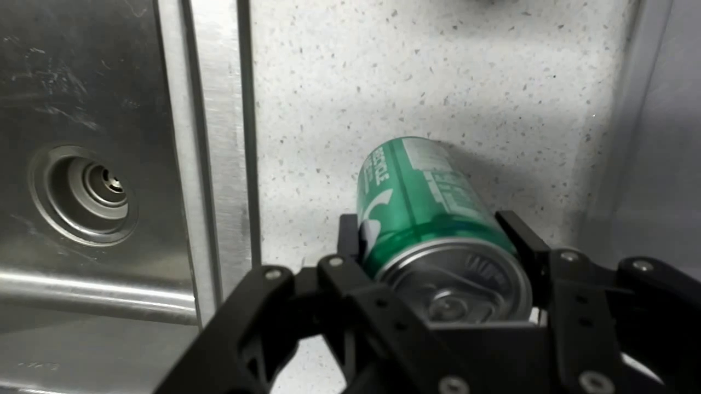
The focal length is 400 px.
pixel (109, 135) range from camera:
387 mm
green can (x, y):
(421, 186)
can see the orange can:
false
